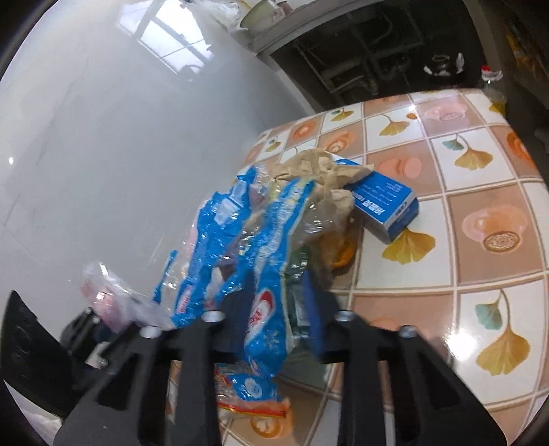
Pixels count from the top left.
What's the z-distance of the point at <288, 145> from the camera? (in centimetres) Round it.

45 centimetres

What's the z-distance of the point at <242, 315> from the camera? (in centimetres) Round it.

8 centimetres

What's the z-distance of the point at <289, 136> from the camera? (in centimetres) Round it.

48 centimetres

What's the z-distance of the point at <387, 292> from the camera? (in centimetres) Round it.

17 centimetres

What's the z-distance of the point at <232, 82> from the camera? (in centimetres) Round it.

62 centimetres

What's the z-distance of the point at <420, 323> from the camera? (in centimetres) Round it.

13 centimetres

